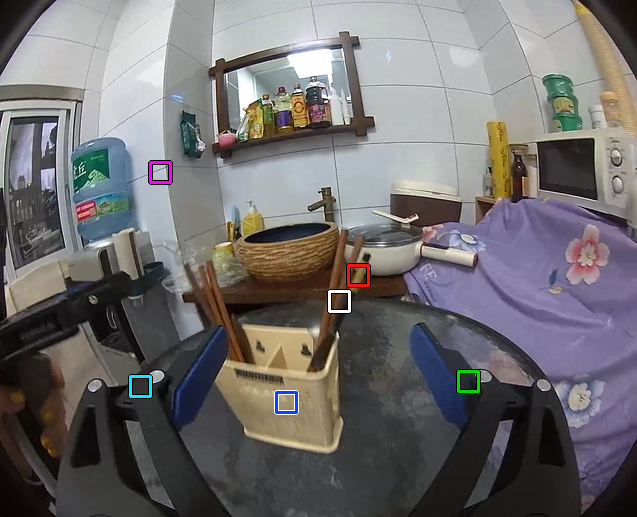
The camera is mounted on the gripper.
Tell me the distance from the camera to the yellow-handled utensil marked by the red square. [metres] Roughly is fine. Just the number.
0.24
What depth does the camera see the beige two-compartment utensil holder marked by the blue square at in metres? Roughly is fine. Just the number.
0.21
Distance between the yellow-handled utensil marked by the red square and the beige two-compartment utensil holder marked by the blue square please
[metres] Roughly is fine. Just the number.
0.15
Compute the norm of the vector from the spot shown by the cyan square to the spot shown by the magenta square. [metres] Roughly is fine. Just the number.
0.95
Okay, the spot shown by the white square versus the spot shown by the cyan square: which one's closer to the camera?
spot shown by the cyan square
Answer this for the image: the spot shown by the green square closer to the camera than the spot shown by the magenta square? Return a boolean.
true
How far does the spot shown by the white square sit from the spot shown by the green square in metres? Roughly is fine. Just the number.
0.17
